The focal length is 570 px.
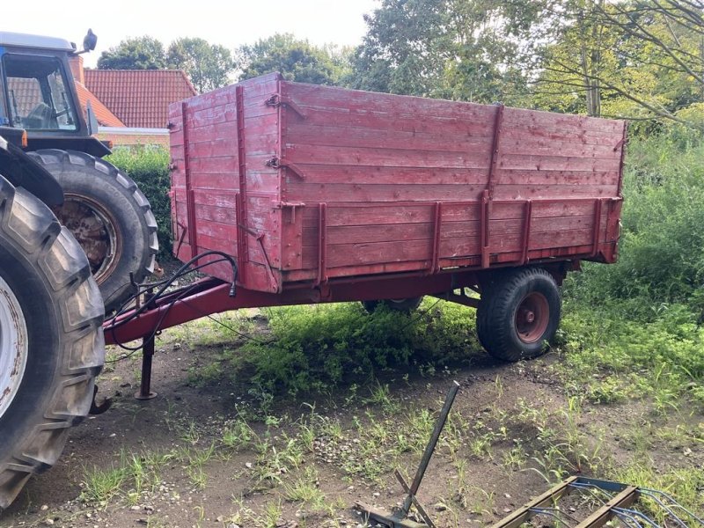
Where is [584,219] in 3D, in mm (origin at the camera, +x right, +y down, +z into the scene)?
(2202, -420, 5410)

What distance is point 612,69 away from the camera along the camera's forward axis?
40.5 feet

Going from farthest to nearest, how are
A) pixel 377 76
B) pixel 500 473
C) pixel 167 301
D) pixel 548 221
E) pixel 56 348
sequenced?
pixel 377 76 > pixel 548 221 > pixel 167 301 > pixel 500 473 > pixel 56 348

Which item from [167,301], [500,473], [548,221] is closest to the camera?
[500,473]

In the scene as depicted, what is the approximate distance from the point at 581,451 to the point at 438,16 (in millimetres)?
20328

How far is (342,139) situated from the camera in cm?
379

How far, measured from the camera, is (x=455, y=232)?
4477 mm

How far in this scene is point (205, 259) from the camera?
178 inches

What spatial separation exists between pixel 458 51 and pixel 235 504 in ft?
36.3

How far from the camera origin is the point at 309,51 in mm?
38656

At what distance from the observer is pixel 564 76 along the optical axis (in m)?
12.2

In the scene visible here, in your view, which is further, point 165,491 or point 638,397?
point 638,397

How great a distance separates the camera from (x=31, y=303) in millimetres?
2660

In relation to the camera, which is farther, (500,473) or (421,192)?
(421,192)

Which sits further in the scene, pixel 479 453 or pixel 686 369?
pixel 686 369

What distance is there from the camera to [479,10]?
11484 millimetres

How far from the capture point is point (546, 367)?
16.9 feet

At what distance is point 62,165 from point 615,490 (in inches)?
182

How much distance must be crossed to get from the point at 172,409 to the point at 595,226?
4.11 meters

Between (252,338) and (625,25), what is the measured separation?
8.07 metres

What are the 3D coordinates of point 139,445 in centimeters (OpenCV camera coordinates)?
(-133, 114, 359)

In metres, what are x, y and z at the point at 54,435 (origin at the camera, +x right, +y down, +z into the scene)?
(-1.41, 0.81, 2.71)

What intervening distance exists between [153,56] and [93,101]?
71.9 ft
